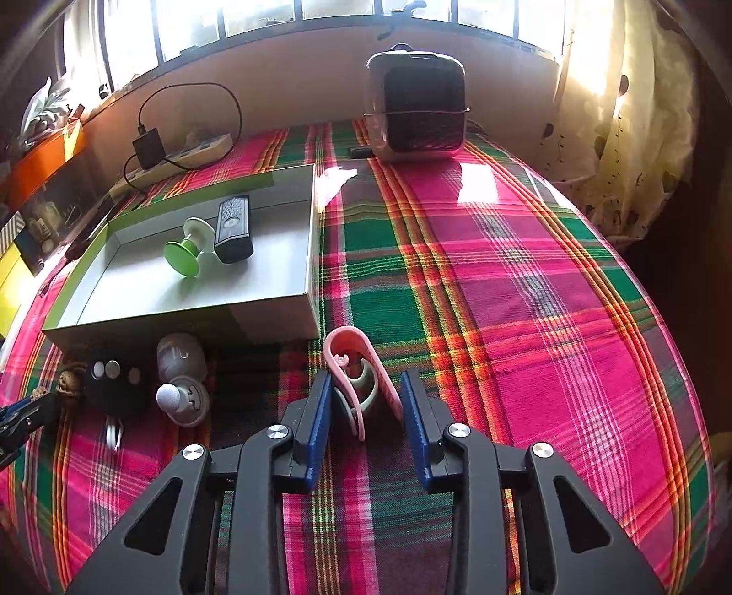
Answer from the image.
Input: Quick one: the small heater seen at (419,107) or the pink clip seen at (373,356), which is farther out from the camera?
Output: the small heater
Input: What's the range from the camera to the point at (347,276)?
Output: 17.5cm
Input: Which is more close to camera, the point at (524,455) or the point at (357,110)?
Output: the point at (524,455)
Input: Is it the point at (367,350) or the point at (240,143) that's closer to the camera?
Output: the point at (367,350)
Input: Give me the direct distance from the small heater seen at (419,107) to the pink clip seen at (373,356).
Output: 25.7cm
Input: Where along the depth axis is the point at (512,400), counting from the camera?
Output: 11.8cm
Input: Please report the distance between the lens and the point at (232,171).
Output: 31.0cm
